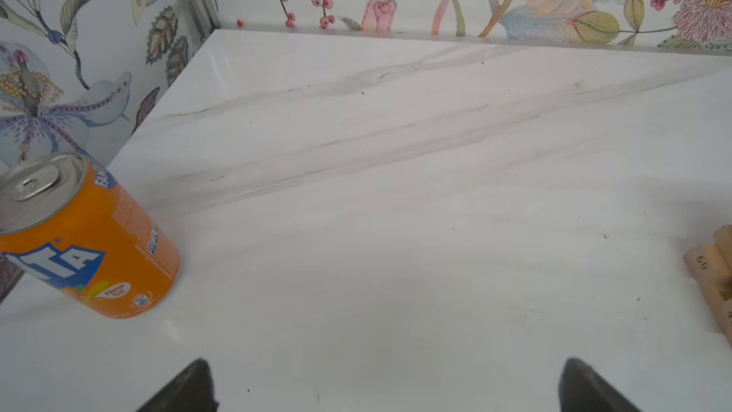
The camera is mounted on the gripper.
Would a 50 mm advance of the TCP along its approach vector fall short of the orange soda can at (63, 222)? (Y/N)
Y
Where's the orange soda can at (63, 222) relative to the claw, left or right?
left
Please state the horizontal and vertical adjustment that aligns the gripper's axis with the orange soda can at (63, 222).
179 mm left, 21 mm down
